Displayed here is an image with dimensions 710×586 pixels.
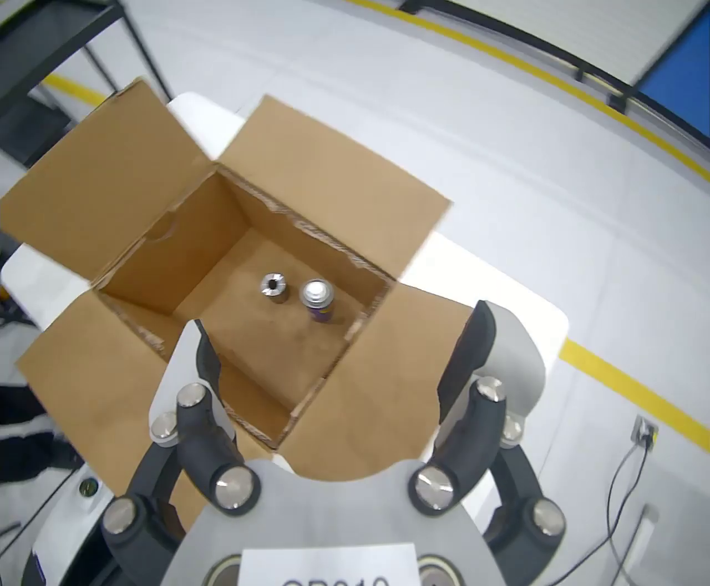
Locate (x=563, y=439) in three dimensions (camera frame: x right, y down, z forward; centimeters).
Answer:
(80.0, 53.4, 94.4)

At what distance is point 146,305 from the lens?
413 millimetres

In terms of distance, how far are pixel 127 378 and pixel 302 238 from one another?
0.268 meters

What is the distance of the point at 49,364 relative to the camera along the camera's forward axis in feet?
0.926

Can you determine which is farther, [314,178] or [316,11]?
[316,11]

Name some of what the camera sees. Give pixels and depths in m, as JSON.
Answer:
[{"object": "cylinder", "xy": [271, 285], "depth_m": 0.444}, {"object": "box", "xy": [101, 183], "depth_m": 0.301}]

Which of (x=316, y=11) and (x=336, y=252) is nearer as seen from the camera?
(x=336, y=252)

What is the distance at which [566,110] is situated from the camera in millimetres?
1461

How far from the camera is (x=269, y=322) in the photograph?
461mm

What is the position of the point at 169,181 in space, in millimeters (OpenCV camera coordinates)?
(-234, -149, 345)

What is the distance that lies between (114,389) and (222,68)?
1.975 meters

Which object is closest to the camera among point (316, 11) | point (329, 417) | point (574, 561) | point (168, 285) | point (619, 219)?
point (329, 417)

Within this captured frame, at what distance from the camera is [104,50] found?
1.551 meters

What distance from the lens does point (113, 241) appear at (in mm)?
324

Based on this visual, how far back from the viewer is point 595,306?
1.117 metres

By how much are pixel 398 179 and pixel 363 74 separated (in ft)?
5.460

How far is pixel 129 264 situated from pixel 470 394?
16.89 inches

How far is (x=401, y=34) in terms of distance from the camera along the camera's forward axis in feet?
5.413
